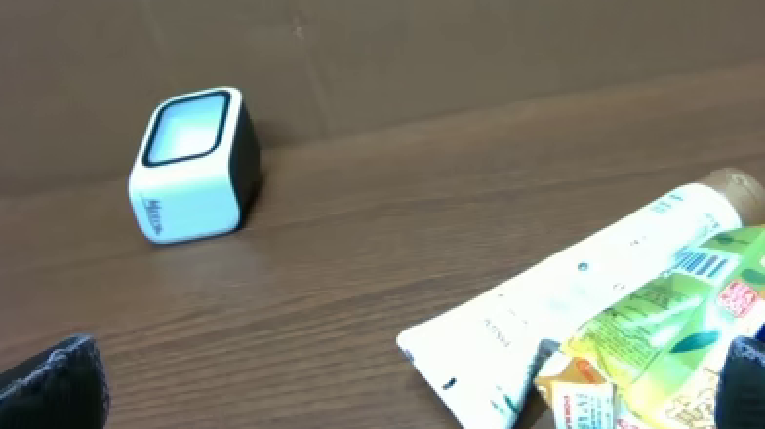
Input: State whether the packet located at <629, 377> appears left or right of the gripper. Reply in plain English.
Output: Relative to the end effector, the packet located at <629, 377> falls on the right.
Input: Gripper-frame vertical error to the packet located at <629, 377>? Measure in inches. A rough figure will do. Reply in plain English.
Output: The up/down move of the end effector in its own frame that lines it up with the packet located at <629, 377> is 5 inches down.
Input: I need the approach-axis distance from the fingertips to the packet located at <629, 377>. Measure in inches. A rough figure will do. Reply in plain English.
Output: The approach-axis offset between the TCP and the packet located at <629, 377> is 5 inches.
